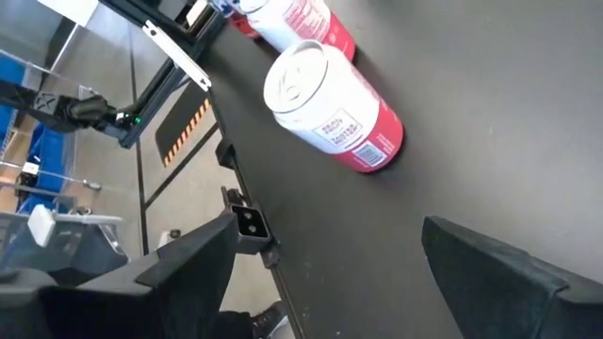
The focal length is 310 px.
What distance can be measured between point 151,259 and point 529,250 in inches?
8.90

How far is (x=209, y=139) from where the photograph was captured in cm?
207.7

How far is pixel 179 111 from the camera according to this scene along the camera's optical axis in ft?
8.26

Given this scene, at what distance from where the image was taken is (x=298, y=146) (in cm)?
36.0

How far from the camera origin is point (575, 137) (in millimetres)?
201

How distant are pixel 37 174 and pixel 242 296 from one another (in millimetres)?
2815

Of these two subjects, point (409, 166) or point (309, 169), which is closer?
point (409, 166)

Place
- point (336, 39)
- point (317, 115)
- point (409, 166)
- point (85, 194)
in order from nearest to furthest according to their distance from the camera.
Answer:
point (317, 115) < point (409, 166) < point (336, 39) < point (85, 194)

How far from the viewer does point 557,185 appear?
19.9 cm

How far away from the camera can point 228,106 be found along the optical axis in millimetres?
483

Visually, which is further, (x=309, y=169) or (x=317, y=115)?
(x=309, y=169)

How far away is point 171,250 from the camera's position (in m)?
0.07

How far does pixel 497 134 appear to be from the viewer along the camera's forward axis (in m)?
0.23

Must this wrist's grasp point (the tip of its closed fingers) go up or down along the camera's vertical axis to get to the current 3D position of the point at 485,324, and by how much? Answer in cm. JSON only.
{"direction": "down", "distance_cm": 2.0}

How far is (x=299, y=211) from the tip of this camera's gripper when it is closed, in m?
0.22

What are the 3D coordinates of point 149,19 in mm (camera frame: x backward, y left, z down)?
(-525, 268, -266)

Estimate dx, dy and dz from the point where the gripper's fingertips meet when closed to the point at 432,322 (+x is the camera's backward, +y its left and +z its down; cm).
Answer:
(-11.0, -8.3, 9.1)

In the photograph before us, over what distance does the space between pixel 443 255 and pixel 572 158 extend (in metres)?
0.17

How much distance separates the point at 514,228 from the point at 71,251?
1806mm

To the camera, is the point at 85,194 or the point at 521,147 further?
the point at 85,194

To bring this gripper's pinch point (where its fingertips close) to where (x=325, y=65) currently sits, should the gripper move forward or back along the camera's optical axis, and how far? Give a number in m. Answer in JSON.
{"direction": "forward", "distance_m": 0.086}

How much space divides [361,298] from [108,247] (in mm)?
1459

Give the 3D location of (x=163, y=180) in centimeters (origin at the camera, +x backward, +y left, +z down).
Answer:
(-233.2, 107.5, 6.6)

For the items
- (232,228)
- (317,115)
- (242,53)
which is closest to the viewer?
(232,228)

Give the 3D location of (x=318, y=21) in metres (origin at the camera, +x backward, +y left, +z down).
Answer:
(-0.298, -0.015, -0.148)

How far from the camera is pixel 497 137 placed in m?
0.23

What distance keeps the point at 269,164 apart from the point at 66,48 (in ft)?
22.67
